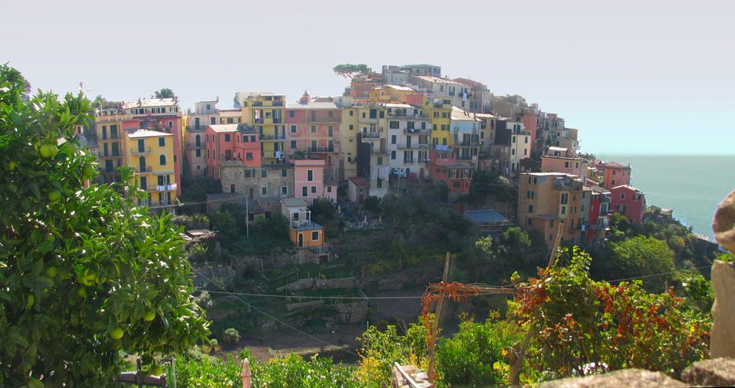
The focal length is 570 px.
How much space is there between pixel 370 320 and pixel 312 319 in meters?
3.40

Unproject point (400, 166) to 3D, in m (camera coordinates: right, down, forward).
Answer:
(2.60, -2.23, 45.62)

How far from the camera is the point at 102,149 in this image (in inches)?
1436

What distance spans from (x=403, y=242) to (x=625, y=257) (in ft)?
51.1

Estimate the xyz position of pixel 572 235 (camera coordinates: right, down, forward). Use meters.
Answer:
(15.73, 3.14, 43.85)

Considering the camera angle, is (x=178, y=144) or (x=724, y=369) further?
(x=178, y=144)

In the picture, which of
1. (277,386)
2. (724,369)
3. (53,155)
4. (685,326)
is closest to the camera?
(724,369)

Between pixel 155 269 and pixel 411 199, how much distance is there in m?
36.1

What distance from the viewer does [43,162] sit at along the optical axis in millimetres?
5660

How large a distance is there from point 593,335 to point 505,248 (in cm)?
3152

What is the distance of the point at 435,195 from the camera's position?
4456cm

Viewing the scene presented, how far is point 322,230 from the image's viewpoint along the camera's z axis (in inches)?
1428

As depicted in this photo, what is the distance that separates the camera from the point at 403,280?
36691 millimetres

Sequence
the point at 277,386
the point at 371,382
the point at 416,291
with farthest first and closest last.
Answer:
the point at 416,291 → the point at 371,382 → the point at 277,386

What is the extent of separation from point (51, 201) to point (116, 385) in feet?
8.73

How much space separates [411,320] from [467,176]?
15200 mm

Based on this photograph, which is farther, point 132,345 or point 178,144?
point 178,144

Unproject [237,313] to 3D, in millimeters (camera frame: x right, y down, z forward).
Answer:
(-7108, 6520, 31270)

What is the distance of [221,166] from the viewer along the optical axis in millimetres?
39342

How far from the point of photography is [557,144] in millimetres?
58996

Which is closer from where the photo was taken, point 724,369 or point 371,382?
point 724,369

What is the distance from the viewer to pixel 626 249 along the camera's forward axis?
133 ft

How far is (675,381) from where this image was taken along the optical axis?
124 inches
